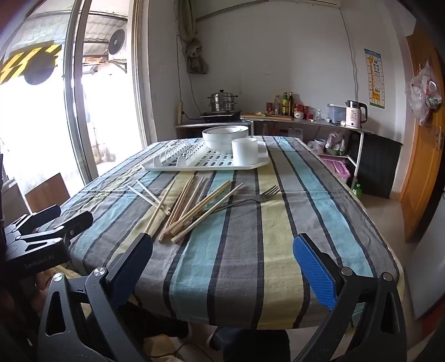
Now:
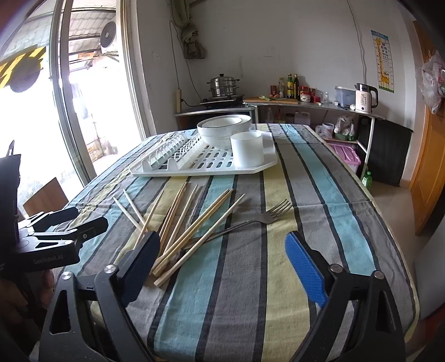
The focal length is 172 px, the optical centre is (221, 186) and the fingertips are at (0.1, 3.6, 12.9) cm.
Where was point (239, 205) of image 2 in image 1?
[238, 190]
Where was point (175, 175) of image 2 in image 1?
[184, 170]
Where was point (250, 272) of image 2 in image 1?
[249, 231]
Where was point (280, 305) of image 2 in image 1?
[274, 252]
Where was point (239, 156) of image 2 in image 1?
[238, 156]
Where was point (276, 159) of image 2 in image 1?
[268, 160]
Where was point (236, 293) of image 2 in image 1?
[239, 245]
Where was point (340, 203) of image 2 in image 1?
[320, 191]
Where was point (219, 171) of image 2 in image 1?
[221, 167]
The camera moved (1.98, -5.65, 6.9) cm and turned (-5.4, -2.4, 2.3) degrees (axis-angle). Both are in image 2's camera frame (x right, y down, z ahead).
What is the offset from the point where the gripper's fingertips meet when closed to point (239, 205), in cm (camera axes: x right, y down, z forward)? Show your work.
In image 1: (238, 190)
Lens distortion: small
Corrected for the turn = (238, 190) rotated by (5.4, 2.4, -2.3) degrees = (245, 173)
Parallax in y = 173 - 205 = -32 px
Pixels from centre = 173 - 186 = -13 px
Depth = (focal length * move down - pixels from centre * move ahead) / parallax = (172 * (-5.65) - (-13) * 6.9) / (-32) = (-971.8 - (-89.7)) / (-32) = -882.1 / (-32) = 27.6 cm
Right of the camera = (x - centre x) * depth / focal length = (239 - 221) * 27.6 / 172 = 2.9 cm
Down from the camera = (y - centre y) * depth / focal length = (205 - 186) * 27.6 / 172 = 3.0 cm
From the fingertips = (right, down, depth) - fingertips = (2.9, 3.0, 27.6) - (0.1, 3.6, 12.9) = (2.8, -0.6, 14.7) cm
Would closing now pinch that exact spot? no
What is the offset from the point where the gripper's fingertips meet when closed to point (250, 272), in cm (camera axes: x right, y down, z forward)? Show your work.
In image 1: (249, 231)
Lens distortion: too large to triangulate
Depth: about 17.3 cm
Right of the camera: about 3.2 cm
Down from the camera: about 9.6 cm
From the fingertips = (right, down, depth) - fingertips = (3.2, 9.6, 17.3) - (0.1, 3.6, 12.9) = (3.1, 6.0, 4.4) cm
Would closing now pinch that exact spot? no
